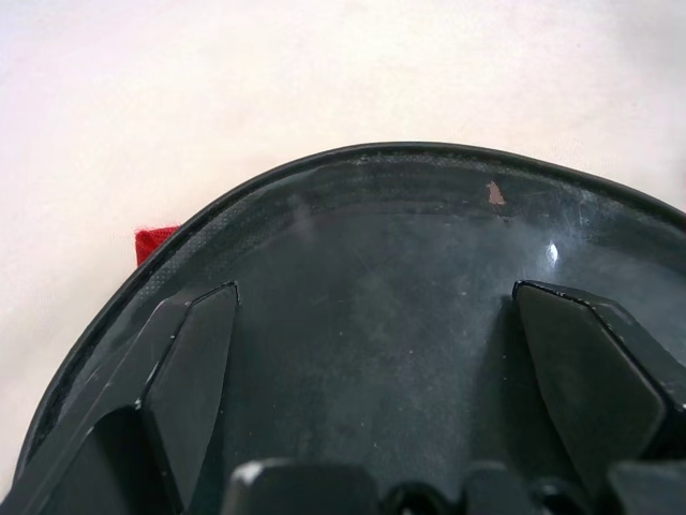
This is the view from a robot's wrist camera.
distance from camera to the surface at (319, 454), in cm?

about 8.8 centimeters

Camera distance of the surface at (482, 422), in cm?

about 9.0 centimeters

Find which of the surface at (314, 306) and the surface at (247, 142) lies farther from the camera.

the surface at (247, 142)

